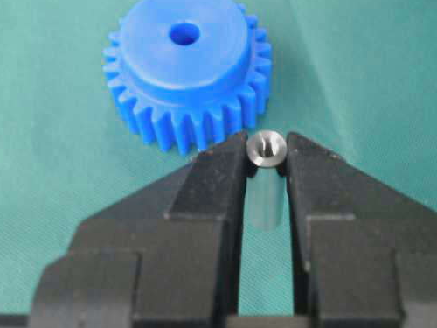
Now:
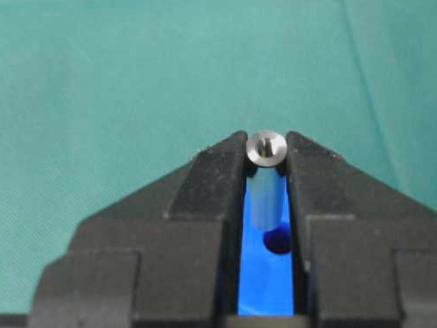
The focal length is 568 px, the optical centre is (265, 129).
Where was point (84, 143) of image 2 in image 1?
[19, 2]
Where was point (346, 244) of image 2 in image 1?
on the gripper
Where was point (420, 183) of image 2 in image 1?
[315, 12]
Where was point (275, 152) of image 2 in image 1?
moved
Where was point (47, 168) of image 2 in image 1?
out of view
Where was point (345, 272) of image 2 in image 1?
on the gripper
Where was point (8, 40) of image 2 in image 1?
out of view
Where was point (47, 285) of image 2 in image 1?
on the gripper
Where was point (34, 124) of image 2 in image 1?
out of view
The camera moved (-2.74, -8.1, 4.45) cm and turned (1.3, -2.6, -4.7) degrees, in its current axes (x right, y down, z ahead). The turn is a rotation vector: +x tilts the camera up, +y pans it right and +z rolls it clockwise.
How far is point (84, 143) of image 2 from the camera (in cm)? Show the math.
In image 1: (19, 2)
Lens distortion: small
Corrected for the turn = (19, 2) rotated by (-1.3, 2.6, 4.7) degrees = (61, -1)
Shift in y = -1 - 143 = -144 px
Pixels from centre = -1 - 129 = -130 px
Depth = (focal length * move down - pixels from centre * move ahead) / shift = (568 * (-8.1) - (-130) * 4.45) / (-144) = (-4600.8 - (-578.5)) / (-144) = -4022.3 / (-144) = 27.9 cm
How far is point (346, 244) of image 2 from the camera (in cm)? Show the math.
In image 1: it moves with the camera, so can't triangulate
Estimated depth ~ 8.8 cm
